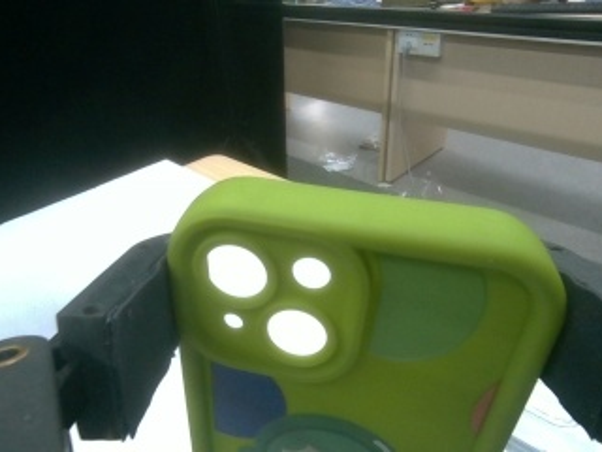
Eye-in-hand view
**Question:** Assess if point (589,422) is at a larger distance from the camera than point (563,106).
**Answer:** No

**Question:** In this picture, how far from the camera is the case at (396,283) (cm)?
**Answer:** Approximately 7.8 centimeters

**Question:** Which sits closer to the camera, point (59,208) or point (288,64), in this frame?
**Answer:** Point (59,208)

**Question:** Q: distance between point (59,208) and point (179,87) (cm)?
**Answer:** Approximately 92.2 centimeters

